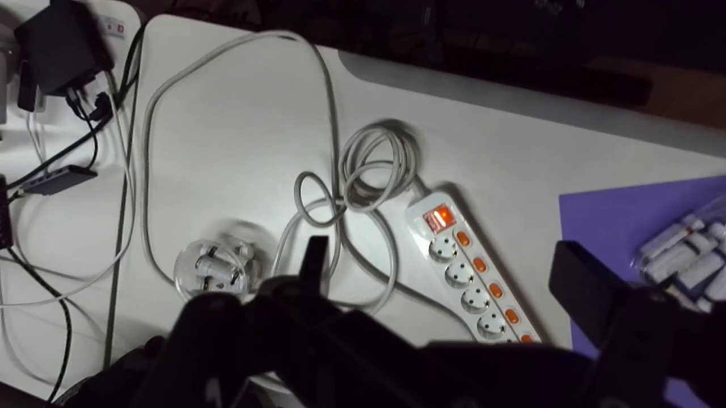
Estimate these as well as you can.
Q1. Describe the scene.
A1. A pale tabletop is seen from above, with a dark gripper at the bottom of the view. Pale cables loop across the table near a multi-socket strip with orange switches. Black electronics and wires sit on the left, and a purple sheet with a clear bag of small whitish items is on the right.

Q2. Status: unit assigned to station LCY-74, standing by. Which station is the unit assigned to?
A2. The unit is assigned to station LCY-74.

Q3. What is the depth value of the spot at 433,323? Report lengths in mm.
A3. Close to 630 millimeters.

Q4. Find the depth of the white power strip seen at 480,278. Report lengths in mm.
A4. Its depth is about 566 millimeters.

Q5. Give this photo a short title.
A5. Tabletop with Coiled Cord

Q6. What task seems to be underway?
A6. Handling a cable or power strip

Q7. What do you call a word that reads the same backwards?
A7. A palindrome

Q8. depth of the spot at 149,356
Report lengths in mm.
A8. 707 millimeters or so.

